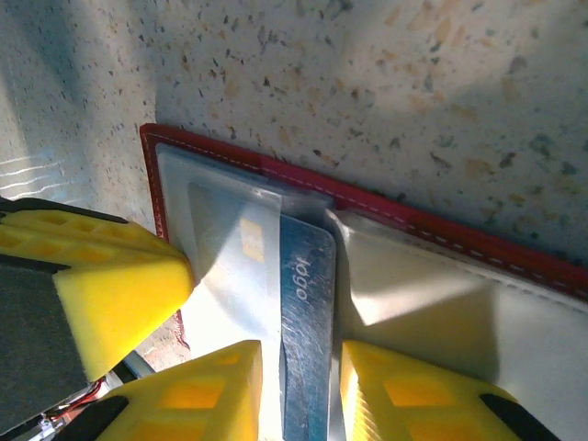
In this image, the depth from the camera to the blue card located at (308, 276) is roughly 8.6 centimeters.
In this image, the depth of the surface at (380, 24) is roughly 6.1 centimeters.
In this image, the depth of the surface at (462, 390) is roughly 6.4 centimeters.
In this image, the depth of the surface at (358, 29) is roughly 6.4 centimeters.
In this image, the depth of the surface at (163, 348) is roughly 22.5 centimeters.
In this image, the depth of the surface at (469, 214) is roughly 6.3 centimeters.
